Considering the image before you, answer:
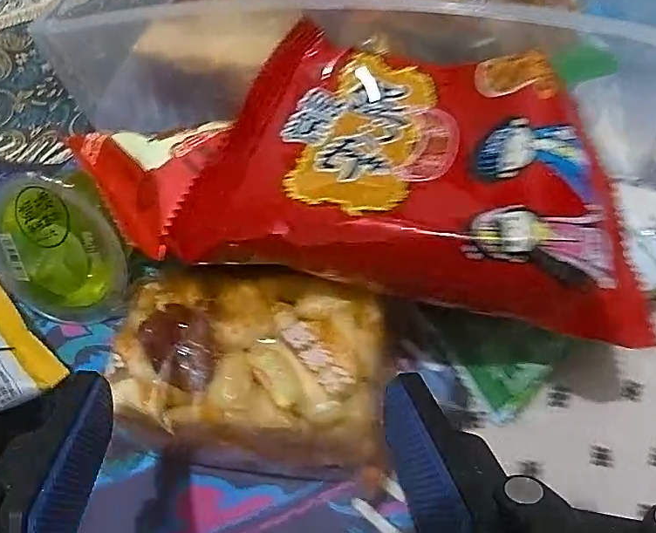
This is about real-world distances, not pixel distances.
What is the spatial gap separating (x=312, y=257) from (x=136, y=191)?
0.180ft

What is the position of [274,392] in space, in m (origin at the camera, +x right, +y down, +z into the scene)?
(-0.012, 0.029, 0.123)

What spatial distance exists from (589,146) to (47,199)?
0.158 m

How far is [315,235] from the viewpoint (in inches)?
4.82

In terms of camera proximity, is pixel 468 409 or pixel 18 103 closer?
pixel 468 409

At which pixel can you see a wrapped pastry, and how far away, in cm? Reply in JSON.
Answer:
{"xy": [252, 373], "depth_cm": 12.6}

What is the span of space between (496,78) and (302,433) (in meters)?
0.105

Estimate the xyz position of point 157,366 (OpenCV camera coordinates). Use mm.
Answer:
(-43, 26, 132)

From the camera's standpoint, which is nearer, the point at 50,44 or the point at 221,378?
the point at 221,378

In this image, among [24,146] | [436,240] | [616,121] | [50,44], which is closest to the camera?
[436,240]

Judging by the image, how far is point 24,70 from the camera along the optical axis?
0.307m

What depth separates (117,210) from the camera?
140 millimetres

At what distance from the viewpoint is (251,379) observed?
0.413 ft

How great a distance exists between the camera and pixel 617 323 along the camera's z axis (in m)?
0.108

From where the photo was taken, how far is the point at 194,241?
130mm

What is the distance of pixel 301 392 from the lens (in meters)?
0.122

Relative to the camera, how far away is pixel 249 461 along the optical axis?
136 millimetres
